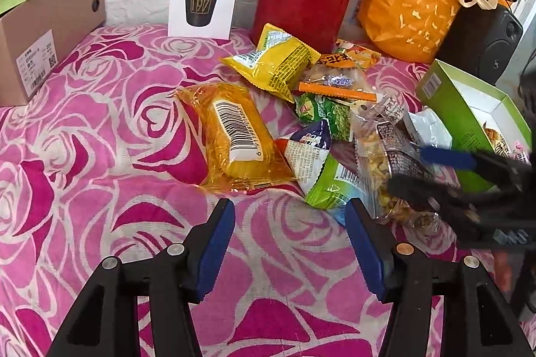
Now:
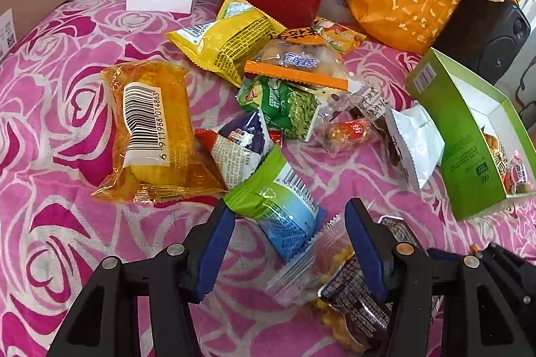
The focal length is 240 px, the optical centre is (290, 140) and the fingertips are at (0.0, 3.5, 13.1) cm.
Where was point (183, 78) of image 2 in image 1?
[250, 96]
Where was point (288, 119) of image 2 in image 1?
[334, 126]
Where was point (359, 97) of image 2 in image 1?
[381, 106]
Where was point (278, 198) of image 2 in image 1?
[341, 189]
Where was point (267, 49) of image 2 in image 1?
[313, 72]
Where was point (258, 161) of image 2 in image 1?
[326, 155]
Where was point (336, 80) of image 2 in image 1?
[367, 94]
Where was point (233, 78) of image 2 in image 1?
[286, 95]
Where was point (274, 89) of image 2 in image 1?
[320, 104]
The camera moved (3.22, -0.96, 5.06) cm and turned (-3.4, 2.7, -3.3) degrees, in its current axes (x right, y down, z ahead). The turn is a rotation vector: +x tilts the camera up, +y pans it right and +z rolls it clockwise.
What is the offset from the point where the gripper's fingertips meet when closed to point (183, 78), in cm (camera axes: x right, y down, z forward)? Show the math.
In image 1: (250, 96)
Lens distortion: too large to triangulate
Depth ≈ 14.9 cm
Right of the camera ≈ -7.4 cm
Down from the camera ≈ -4.3 cm
Offset = (right, down, depth) − fingertips = (-7.4, -4.3, 14.9) − (0.0, 3.5, 13.1) = (-7.4, -7.8, 1.8) cm
Is that point where the fingertips would close? no
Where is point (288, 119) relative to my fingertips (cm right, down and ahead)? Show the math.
In image 1: (334, 126)
Lens distortion: small
Without the rotation = (334, 126) rotated by (3.4, -2.7, 3.3) degrees = (324, 114)
Disparity in x = 324 − 288 = 36 px
Pixels from centre = 324 − 290 = 34 px
Depth = (focal length × move right − pixels from centre × move ahead) / disparity = (240 × 3.22 − 34 × 5.06) / 36 = (772.8 − 172.04) / 36 = 600.76 / 36 = 16.7 cm
Right of the camera = (x − centre x) × depth / focal length = (288 − 290) × 16.7 / 240 = -0.1 cm
Down from the camera = (y − centre y) × depth / focal length = (119 − 140) × 16.7 / 240 = -1.5 cm
Offset = (right, down, depth) − fingertips = (-0.1, -1.5, 16.7) − (0.0, 3.5, 13.1) = (-0.1, -5.0, 3.6) cm
Is that point where the fingertips would close? no
